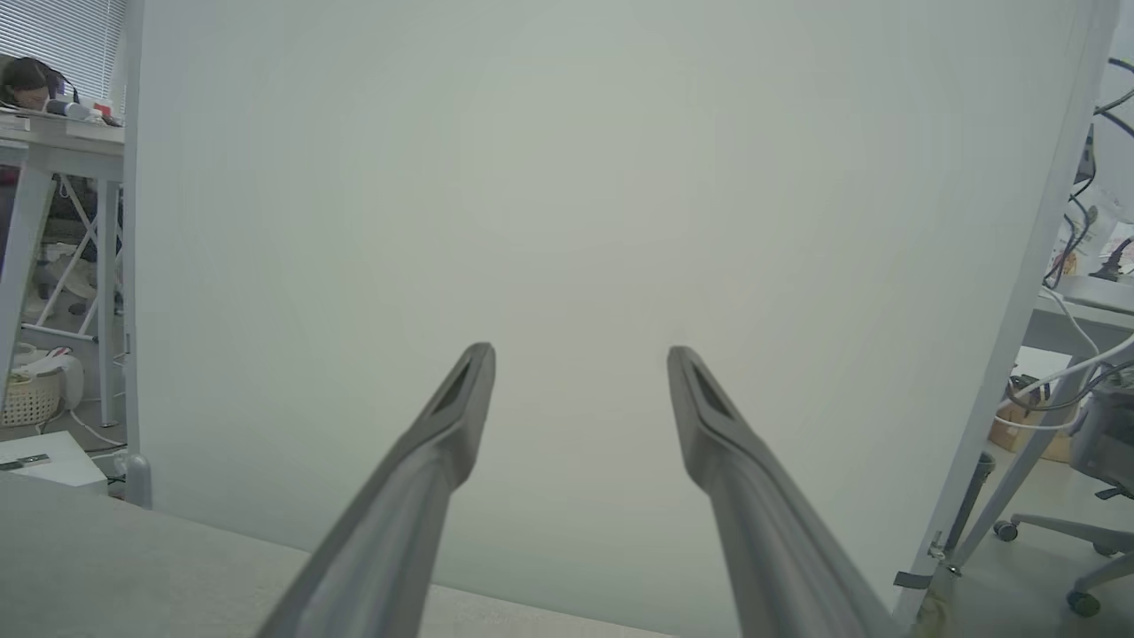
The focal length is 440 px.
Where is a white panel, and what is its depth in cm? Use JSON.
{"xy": [575, 178], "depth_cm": 45.5}
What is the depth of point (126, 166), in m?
0.52
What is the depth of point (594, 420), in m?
0.49
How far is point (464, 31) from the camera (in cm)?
44.9
